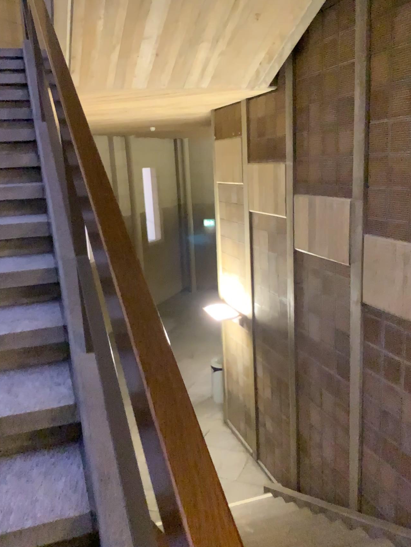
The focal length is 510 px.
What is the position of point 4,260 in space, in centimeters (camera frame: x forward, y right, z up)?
(216, -84, 5)

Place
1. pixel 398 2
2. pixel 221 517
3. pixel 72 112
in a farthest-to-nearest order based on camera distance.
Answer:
pixel 398 2 → pixel 72 112 → pixel 221 517

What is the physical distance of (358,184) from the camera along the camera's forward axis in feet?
13.9

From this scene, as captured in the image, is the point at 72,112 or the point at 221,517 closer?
the point at 221,517

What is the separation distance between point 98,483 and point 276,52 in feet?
14.6

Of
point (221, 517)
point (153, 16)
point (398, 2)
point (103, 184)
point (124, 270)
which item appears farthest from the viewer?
point (153, 16)

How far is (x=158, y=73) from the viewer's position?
15.8ft

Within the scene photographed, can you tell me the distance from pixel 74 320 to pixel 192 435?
1.23 m

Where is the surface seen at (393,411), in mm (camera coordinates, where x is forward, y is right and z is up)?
(4158, 1534, -1128)

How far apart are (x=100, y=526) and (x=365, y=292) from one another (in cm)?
350

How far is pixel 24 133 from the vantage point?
3241mm

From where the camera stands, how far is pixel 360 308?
14.6 ft

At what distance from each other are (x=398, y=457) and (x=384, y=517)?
655mm

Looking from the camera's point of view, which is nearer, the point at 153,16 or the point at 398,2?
the point at 398,2

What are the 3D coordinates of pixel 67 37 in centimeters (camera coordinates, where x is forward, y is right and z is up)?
(412, -111, 189)

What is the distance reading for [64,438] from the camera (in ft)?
5.35

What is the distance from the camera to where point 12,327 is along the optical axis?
6.16 ft

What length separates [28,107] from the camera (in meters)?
3.40

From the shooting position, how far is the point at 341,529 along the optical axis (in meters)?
4.56

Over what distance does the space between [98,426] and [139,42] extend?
3.80 metres

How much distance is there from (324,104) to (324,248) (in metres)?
1.31

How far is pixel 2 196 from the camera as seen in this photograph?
8.64ft

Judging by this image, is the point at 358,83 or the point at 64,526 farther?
the point at 358,83
